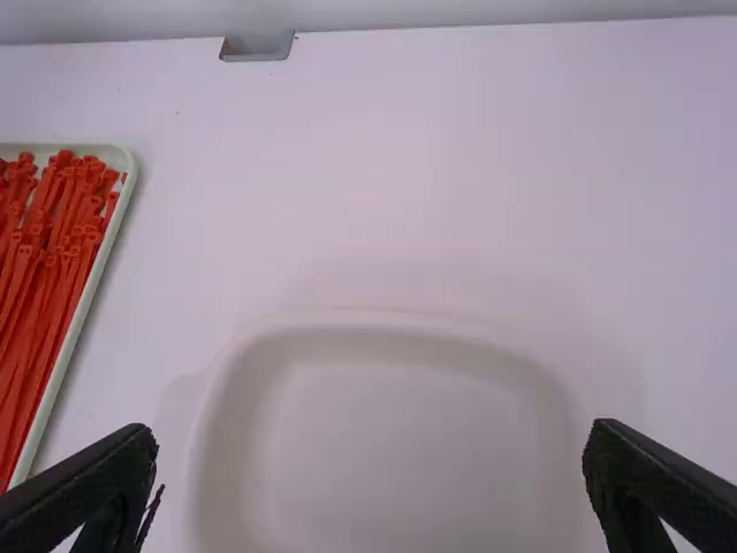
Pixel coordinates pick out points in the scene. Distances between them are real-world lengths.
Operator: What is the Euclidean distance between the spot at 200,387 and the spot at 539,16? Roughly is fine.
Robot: 15 inches
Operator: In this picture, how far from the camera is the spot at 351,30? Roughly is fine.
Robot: 15 inches
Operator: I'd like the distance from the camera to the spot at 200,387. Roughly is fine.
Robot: 11 inches
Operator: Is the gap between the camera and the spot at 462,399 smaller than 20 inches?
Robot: Yes
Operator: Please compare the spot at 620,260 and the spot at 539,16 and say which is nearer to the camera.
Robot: The spot at 620,260
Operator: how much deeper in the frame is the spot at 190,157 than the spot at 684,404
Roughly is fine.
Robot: 5 inches
